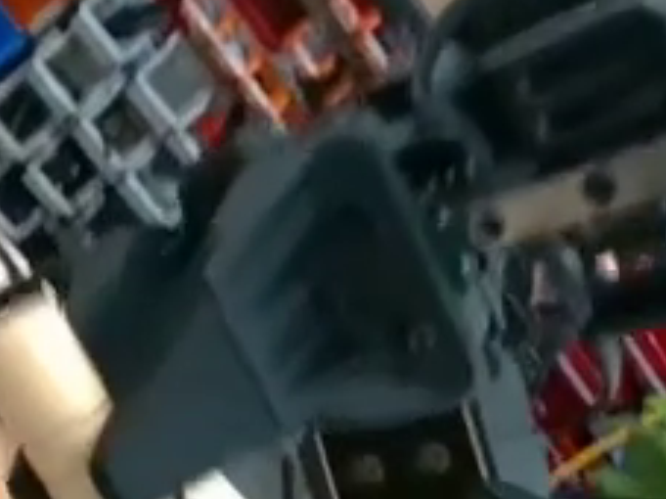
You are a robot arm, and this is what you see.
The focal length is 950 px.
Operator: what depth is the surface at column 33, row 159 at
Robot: around 214.8 centimetres
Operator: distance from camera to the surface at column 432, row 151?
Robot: around 19.8 centimetres
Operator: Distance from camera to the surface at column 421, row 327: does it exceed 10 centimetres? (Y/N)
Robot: Y
